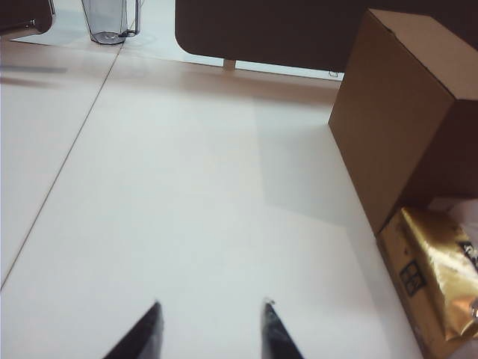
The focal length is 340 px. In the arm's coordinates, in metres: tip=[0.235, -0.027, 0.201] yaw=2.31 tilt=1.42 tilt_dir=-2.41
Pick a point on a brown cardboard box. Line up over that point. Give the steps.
Brown cardboard box: at (404, 121)
Where the gripper would land: below the image
Gap right in the image ~ 0.170 m
Gap up in the image ~ 0.255 m
Image right, in the arm's axes = (cos(yaw), sin(yaw)) = (cos(2.31), sin(2.31)) = (-0.674, 0.739)
Image up, in the arm's axes = (-sin(yaw), cos(yaw)) = (-0.739, -0.674)
Move = gap right * image right + gap up * image up = 0.170 * (-0.674, 0.739) + 0.255 * (-0.739, -0.674) = (-0.303, -0.046) m
New position = tip + move = (0.235, -0.027) + (-0.303, -0.046) = (-0.068, -0.073) m
Distance to move = sqrt((-0.303)**2 + (-0.046)**2) = 0.306 m
Lined up before moving (within 0.02 m)? 0.306 >= 0.02, so no
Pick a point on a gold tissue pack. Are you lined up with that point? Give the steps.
Gold tissue pack: at (429, 253)
Where the gripper would land: below the image
Gap right in the image ~ 0.183 m
Gap up in the image ~ 0.149 m
Image right, in the arm's axes = (cos(yaw), sin(yaw)) = (cos(2.31), sin(2.31)) = (-0.674, 0.739)
Image up, in the arm's axes = (-sin(yaw), cos(yaw)) = (-0.739, -0.674)
Move = gap right * image right + gap up * image up = 0.183 * (-0.674, 0.739) + 0.149 * (-0.739, -0.674) = (-0.233, 0.035) m
New position = tip + move = (0.235, -0.027) + (-0.233, 0.035) = (0.002, 0.008) m
Distance to move = sqrt((-0.233)**2 + 0.035**2) = 0.236 m
Lined up (within 0.02 m)? 0.236 >= 0.02, so no
